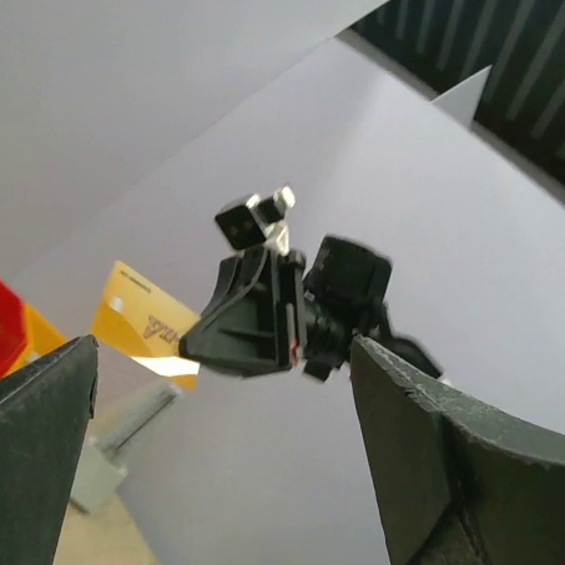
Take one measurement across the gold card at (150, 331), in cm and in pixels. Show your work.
Real size: about 4.9 cm
Endpoints: (135, 359), (170, 297)
Apparent size = sqrt((170 - 135)^2 + (359 - 297)^2) = 71 px
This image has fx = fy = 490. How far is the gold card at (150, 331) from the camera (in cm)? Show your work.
Distance = focal length * real size / apparent size = 490 * 4.9 / 71 = 33.8 cm
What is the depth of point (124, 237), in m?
0.979
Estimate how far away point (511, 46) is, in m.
2.754
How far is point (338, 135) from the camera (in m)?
0.993
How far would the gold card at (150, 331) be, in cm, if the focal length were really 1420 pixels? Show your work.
Distance = focal length * real size / apparent size = 1420 * 4.9 / 71 = 98.0 cm
